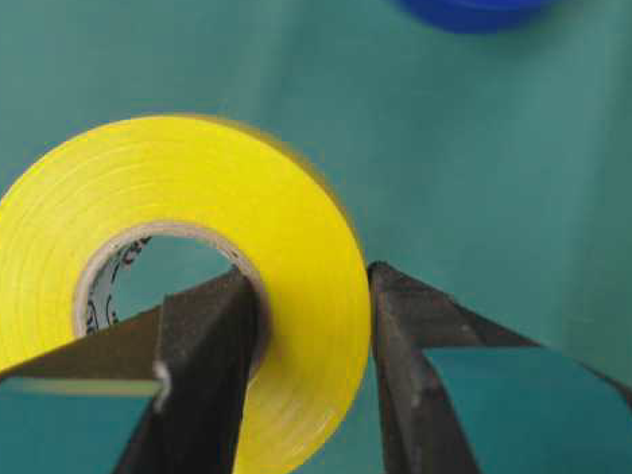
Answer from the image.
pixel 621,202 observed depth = 27.5 centimetres.
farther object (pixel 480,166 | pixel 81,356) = Pixel 480,166.
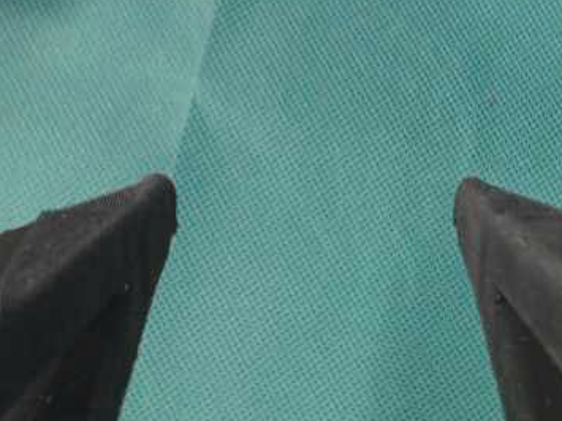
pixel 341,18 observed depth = 24.4 centimetres.
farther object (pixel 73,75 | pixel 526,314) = Pixel 73,75.
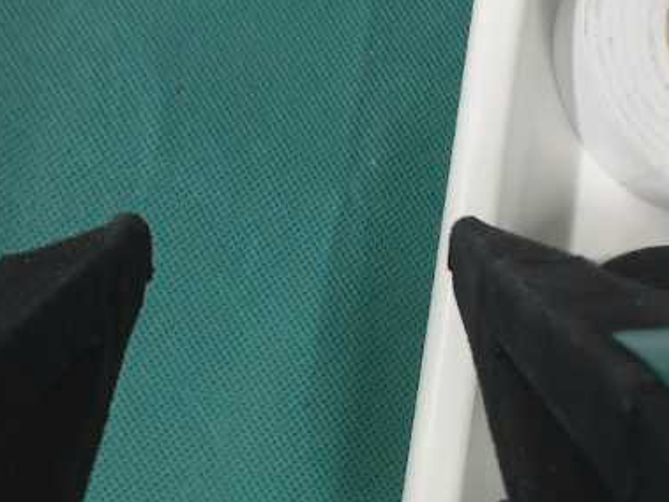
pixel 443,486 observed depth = 21.0 centimetres.
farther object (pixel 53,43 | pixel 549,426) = Pixel 53,43.
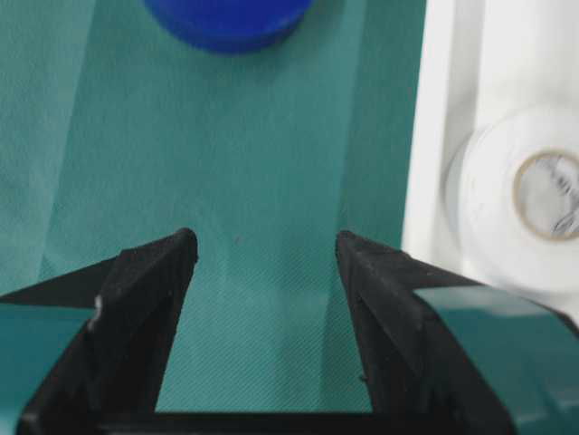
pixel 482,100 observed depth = 25.2 centimetres.
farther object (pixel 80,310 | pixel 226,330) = Pixel 226,330.
